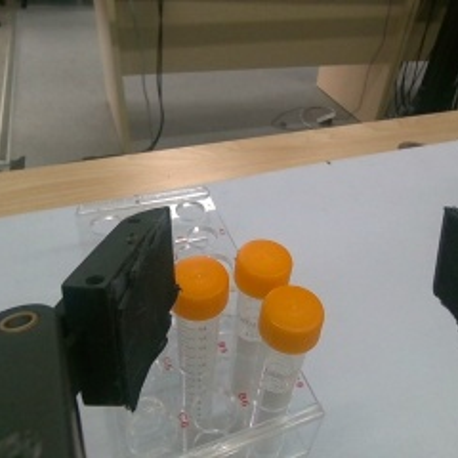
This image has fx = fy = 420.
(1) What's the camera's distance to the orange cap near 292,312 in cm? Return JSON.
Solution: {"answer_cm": 13.4}
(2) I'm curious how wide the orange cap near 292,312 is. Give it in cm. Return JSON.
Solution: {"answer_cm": 2.0}
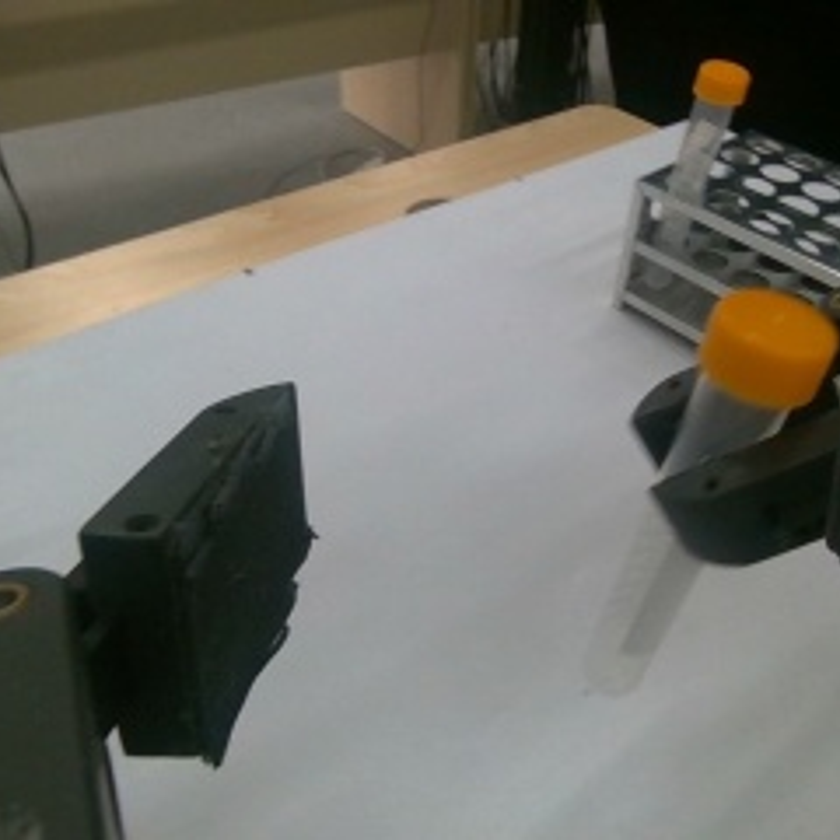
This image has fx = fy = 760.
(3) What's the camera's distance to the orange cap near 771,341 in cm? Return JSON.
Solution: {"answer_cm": 12.1}
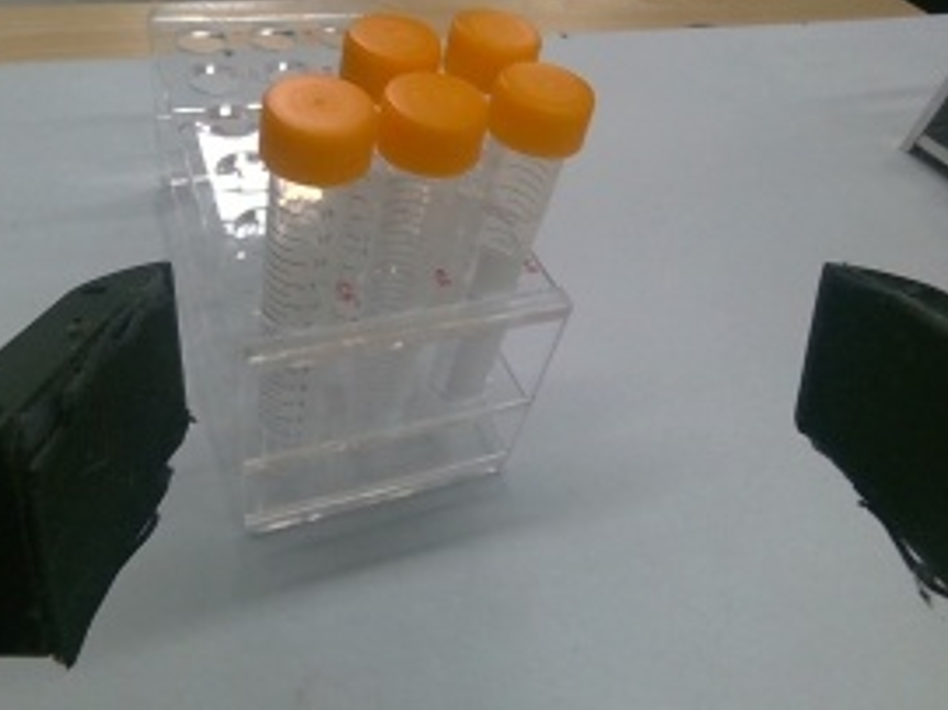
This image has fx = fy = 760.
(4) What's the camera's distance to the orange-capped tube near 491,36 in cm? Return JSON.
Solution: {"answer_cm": 16.6}
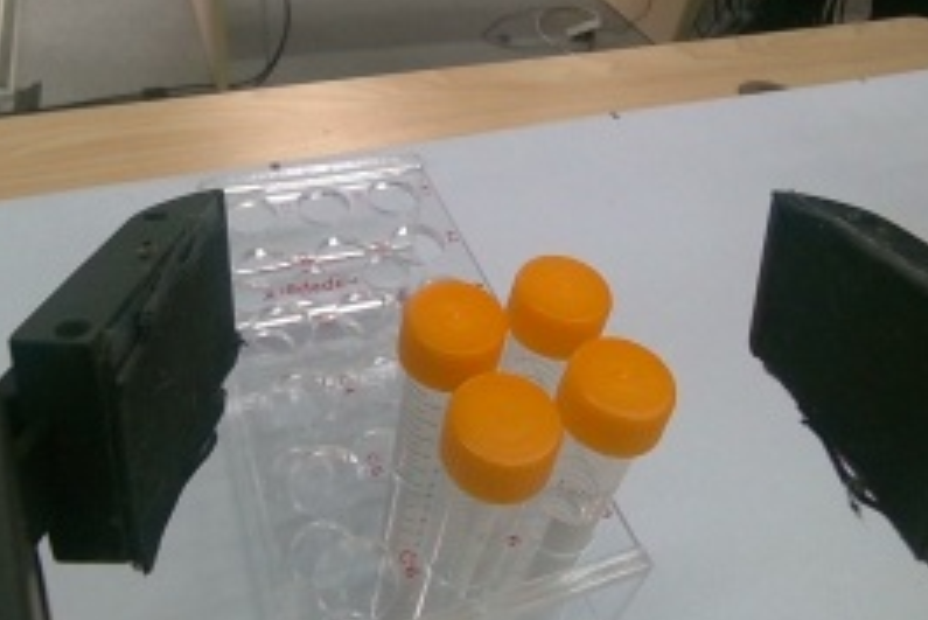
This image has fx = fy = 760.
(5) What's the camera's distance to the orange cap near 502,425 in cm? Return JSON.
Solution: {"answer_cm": 13.2}
